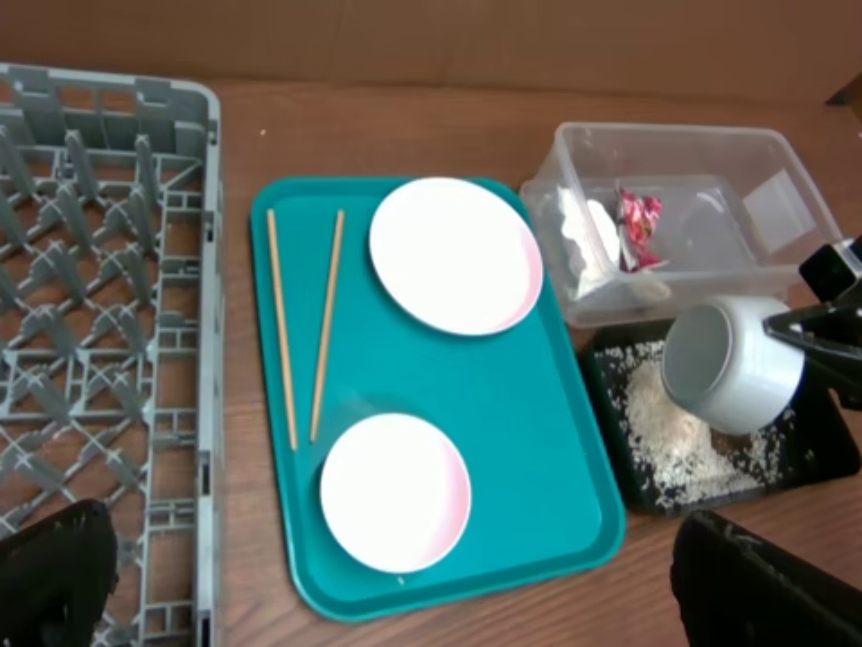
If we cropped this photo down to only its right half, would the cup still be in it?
Yes.
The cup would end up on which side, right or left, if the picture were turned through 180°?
Left.
